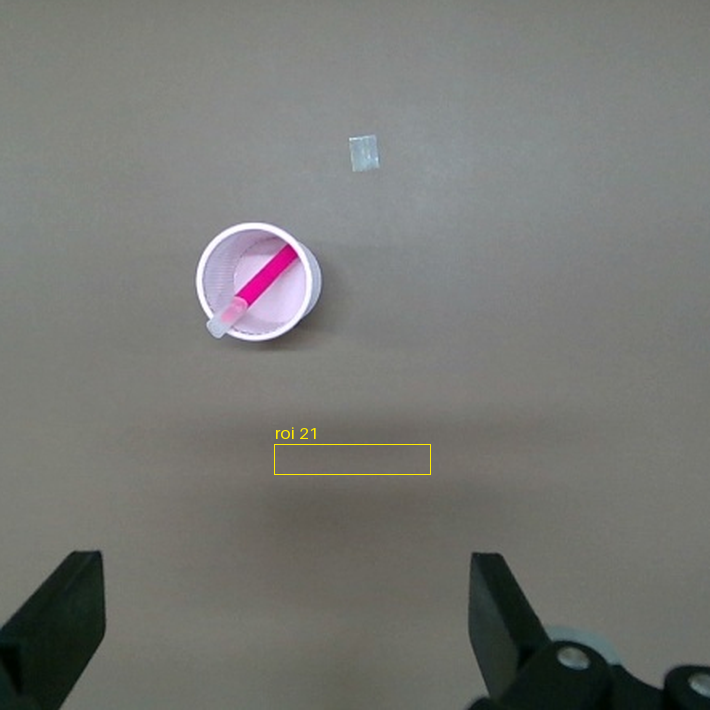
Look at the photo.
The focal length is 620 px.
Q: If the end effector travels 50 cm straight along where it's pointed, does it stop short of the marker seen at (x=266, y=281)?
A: no
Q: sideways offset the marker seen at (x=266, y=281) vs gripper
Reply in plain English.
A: 4.2 cm left to line up with the marker seen at (x=266, y=281).
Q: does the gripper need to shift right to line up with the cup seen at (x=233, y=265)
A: no
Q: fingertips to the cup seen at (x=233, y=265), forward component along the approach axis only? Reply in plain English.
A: About 37.1 cm, forward only.
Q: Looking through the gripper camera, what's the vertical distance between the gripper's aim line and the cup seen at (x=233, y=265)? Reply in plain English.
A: About 8.7 cm up.
